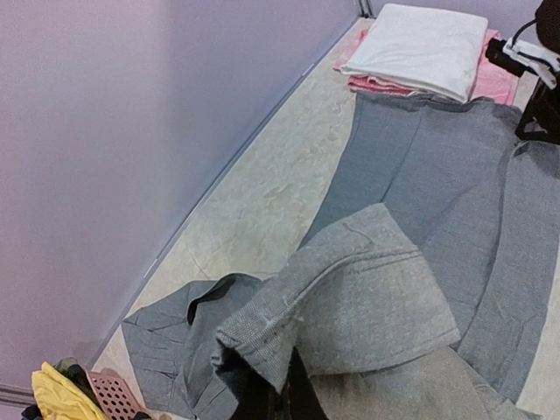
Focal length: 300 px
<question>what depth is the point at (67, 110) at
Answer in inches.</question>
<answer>12.3</answer>
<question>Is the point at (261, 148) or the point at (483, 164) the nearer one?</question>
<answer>point at (483, 164)</answer>
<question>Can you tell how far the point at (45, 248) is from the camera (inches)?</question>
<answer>13.8</answer>
